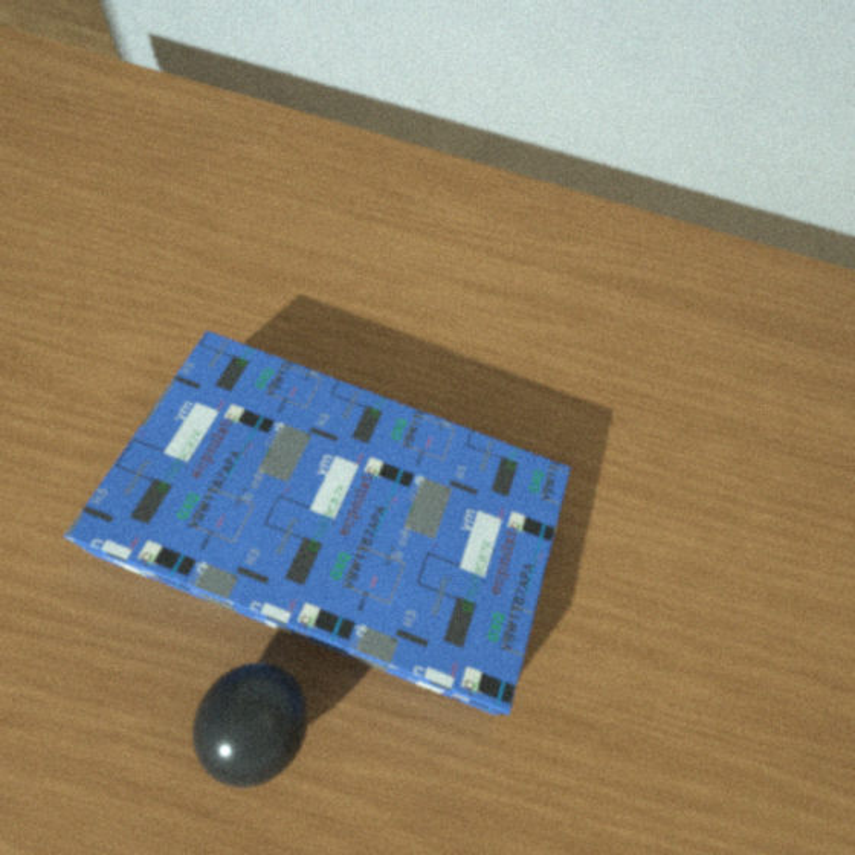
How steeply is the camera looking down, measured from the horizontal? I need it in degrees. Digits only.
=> 62
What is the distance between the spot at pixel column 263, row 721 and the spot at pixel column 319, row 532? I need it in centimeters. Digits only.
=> 7.5
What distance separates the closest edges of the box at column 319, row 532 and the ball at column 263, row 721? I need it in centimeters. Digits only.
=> 1.5
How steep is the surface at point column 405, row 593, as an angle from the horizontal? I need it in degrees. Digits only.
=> 0
